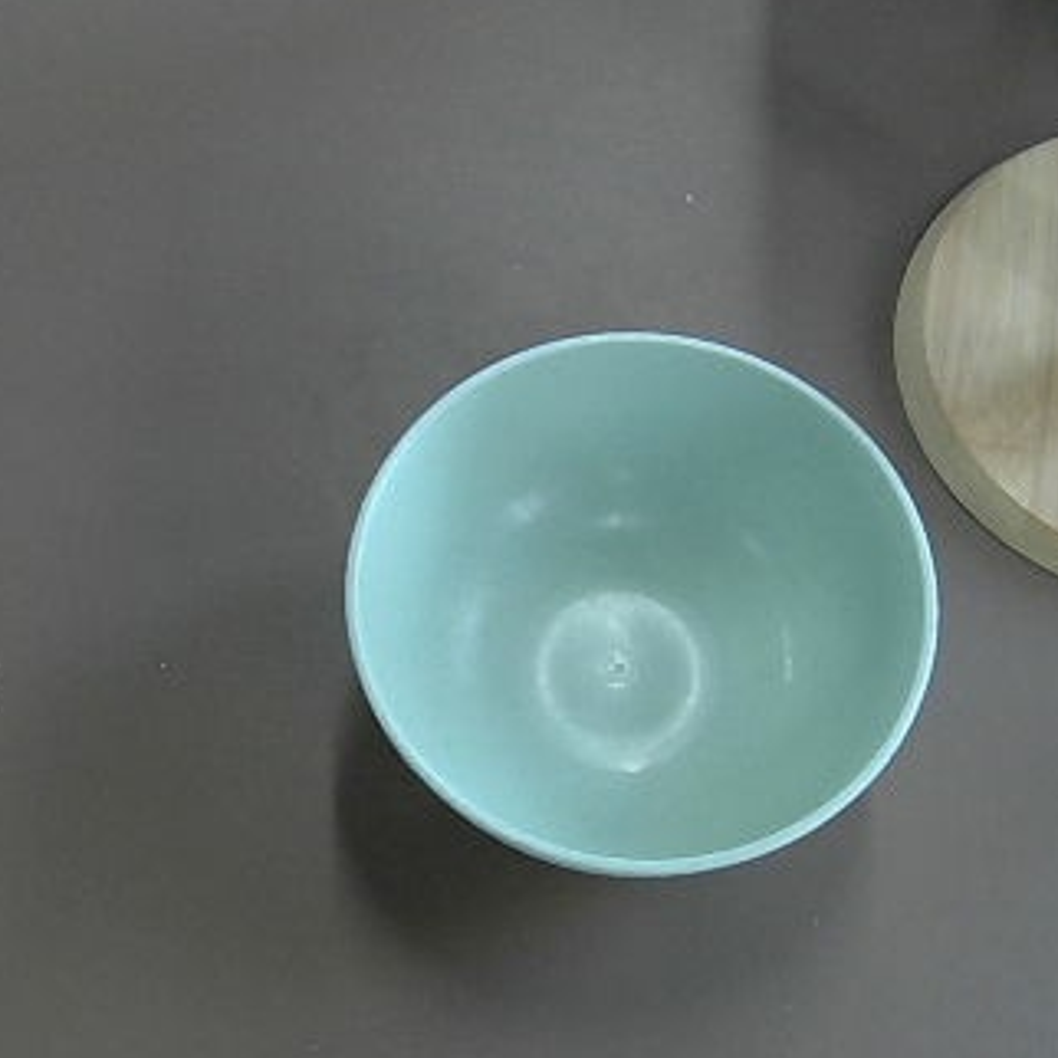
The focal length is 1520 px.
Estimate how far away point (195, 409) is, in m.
0.428
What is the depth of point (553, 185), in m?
0.450
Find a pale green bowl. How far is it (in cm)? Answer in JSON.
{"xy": [642, 593], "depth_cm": 39.2}
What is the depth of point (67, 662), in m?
0.403
